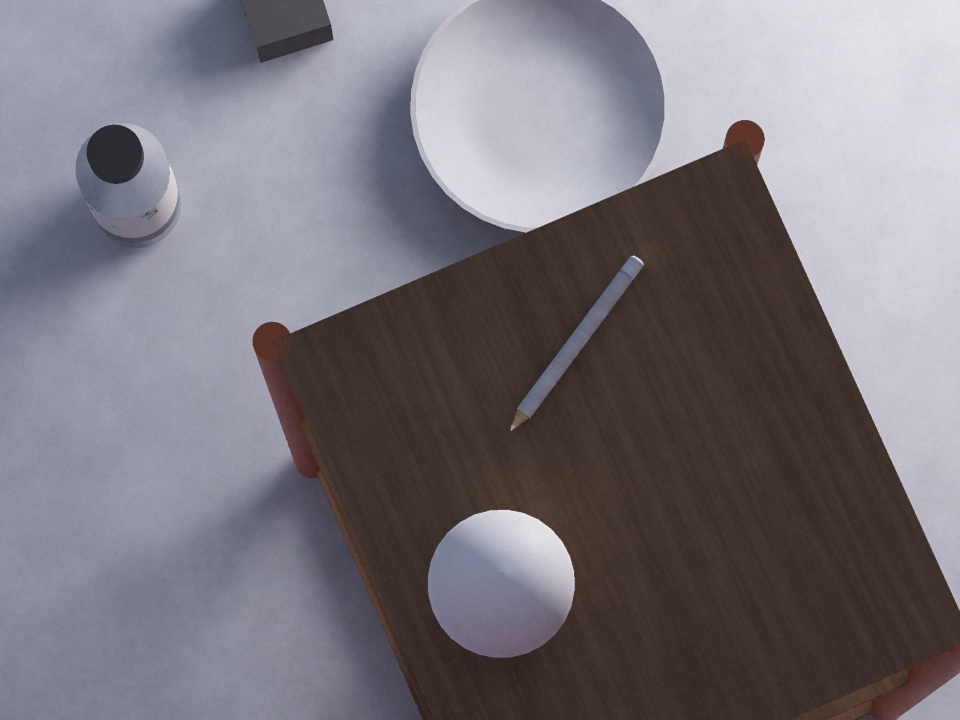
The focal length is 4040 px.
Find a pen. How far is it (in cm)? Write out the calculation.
Location: (577, 340)
Edge pixels: (511, 429), (638, 258)
Apparent size = √((638 − 511)² + (429 − 258)²) = 213 px
Physical size ≈ 9.9 cm
Distance from the camera = focal length × physical size ÷ apparent size = 4040 × 9.9 ÷ 213 = 187.8 cm
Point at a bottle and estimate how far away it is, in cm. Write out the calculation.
Location: (128, 185)
Edge pixels: (88, 205), (169, 166)
Apparent size = √((169 − 88)² + (205 − 166)²) = 90 px
Physical size ≈ 4.9 cm
Distance from the camera = focal length × physical size ÷ apparent size = 4040 × 4.9 ÷ 90 = 220.0 cm
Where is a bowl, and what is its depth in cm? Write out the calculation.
Location: (538, 107)
Edge pixels: (411, 116), (669, 116)
Apparent size = 669 − 411 = 258 px
Physical size ≈ 14.6 cm
Distance from the camera = focal length × physical size ÷ apparent size = 4040 × 14.6 ÷ 258 = 228.6 cm
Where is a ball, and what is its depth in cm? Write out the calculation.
Location: (501, 583)
Edge pixels: (501, 510), (501, 657)
Apparent size = 657 − 510 = 147 px
Physical size ≈ 6.6 cm
Distance from the camera = focal length × physical size ÷ apparent size = 4040 × 6.6 ÷ 147 = 181.4 cm
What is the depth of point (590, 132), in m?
2.320
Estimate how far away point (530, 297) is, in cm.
188.5
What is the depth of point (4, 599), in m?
2.282
